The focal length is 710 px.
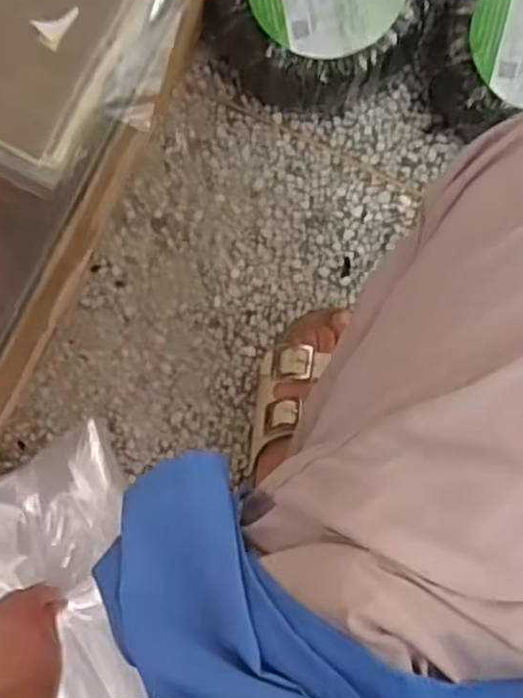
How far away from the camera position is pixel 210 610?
344 mm

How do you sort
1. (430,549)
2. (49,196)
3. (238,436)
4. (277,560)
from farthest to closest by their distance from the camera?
(238,436), (49,196), (277,560), (430,549)

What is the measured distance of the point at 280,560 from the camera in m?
0.341

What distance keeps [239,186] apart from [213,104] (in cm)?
9.5

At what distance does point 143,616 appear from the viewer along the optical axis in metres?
0.355

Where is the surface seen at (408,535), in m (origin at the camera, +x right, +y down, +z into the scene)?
(0.063, 0.081, 0.311)

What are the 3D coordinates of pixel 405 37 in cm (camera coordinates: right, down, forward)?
(13.7, -29.9, 71.2)

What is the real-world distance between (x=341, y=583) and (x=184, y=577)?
0.087 m

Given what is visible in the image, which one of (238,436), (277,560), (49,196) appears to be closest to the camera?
(277,560)

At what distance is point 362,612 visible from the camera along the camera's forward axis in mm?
304

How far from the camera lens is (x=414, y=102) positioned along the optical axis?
0.777m

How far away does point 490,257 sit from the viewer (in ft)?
1.089

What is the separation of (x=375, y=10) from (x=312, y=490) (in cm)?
53.4

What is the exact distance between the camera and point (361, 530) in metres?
0.316

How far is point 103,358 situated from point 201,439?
5.33 inches

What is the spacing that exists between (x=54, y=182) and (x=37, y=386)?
0.712 ft

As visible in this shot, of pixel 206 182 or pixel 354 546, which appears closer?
pixel 354 546

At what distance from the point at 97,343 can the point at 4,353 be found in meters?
0.118

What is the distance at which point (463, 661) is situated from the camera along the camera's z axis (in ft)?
1.035

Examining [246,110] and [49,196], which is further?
[246,110]

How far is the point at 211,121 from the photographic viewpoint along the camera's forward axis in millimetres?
773

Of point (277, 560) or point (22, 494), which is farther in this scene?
point (22, 494)

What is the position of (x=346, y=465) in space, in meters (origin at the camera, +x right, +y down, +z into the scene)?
(0.039, 0.054, 0.327)
